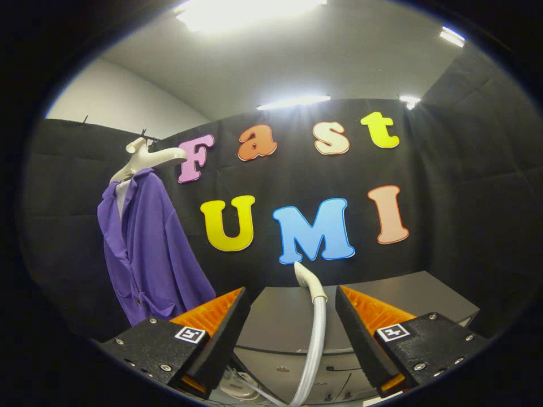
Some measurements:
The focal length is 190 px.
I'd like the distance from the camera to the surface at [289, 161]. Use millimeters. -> ~904 millimetres
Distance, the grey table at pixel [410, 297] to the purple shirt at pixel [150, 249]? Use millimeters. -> ~611 millimetres
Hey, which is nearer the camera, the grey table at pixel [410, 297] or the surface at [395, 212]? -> the grey table at pixel [410, 297]
